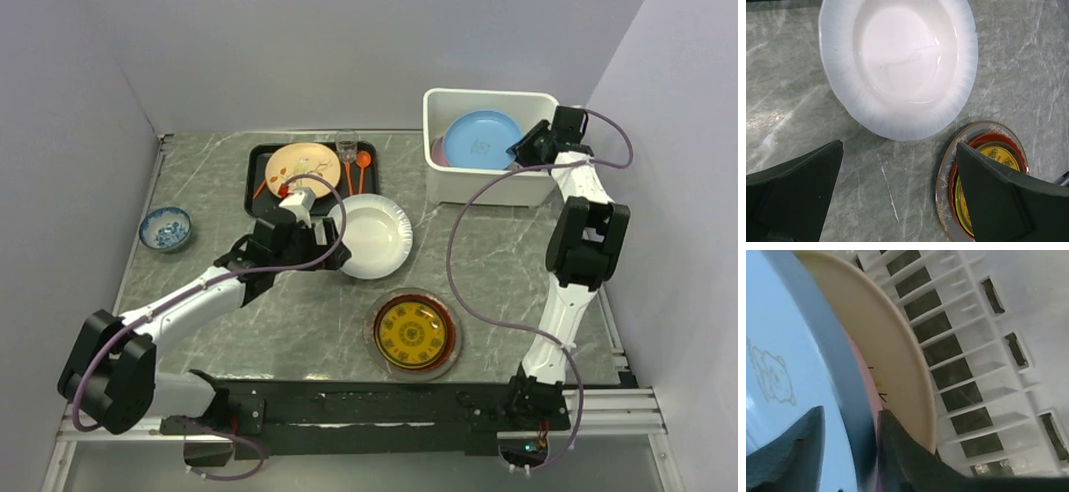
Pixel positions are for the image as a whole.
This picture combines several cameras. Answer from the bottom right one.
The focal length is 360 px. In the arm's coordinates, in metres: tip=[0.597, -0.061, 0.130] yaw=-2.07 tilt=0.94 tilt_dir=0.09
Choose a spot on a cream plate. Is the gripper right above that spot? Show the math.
Cream plate: pixel (883, 328)
Going straight down, the gripper lands at: (926, 392)
Error right in the image: about -0.024 m
Error up in the image: about 0.034 m
Image right, in the arm's axes = (cos(yaw), sin(yaw)) = (cos(-2.07), sin(-2.07)) = (-0.479, -0.878)
Image up, in the arm's axes = (-sin(yaw), cos(yaw)) = (0.878, -0.479)
Move = error right * image right + error up * image up = -0.024 * (-0.479, -0.878) + 0.034 * (0.878, -0.479) = (0.041, 0.005) m
Goal = tip + move = (0.597, -0.061) + (0.041, 0.005) = (0.638, -0.056) m
Distance to move = sqrt(0.041^2 + 0.005^2) = 0.041 m
Lined up (within 0.02 m)? 0.041 >= 0.02, so no
